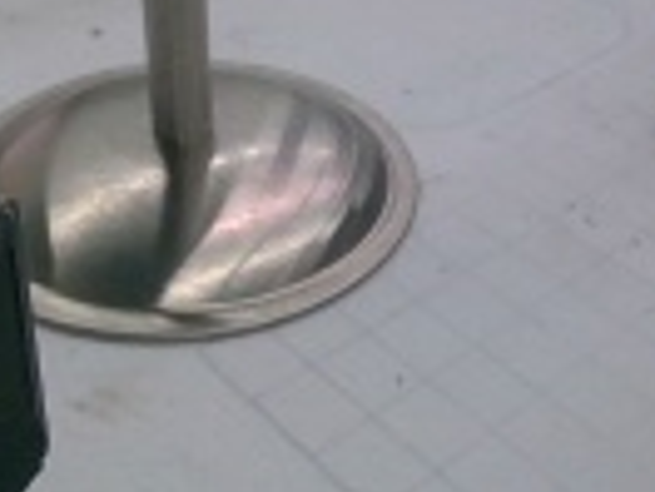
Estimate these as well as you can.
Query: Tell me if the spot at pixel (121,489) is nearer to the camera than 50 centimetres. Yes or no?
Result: Yes
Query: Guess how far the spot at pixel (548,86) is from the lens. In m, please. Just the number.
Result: 0.41
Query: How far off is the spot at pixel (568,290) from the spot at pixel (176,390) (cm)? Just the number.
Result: 12
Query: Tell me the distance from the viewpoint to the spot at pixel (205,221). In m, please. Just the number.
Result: 0.33
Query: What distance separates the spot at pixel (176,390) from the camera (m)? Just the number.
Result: 0.29
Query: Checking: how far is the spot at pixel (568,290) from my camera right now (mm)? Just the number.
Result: 318
